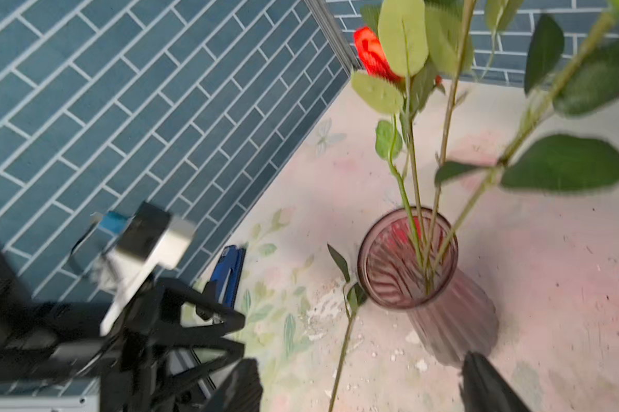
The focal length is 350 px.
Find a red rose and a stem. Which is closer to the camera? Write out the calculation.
Red rose: pixel (366, 42), depth ≈ 30.4 cm
Stem: pixel (352, 316), depth ≈ 54.9 cm
Comparison: 30.4 < 54.9
Closer: red rose
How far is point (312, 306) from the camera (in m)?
0.597
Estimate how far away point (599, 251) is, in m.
0.450
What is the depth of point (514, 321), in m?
0.448
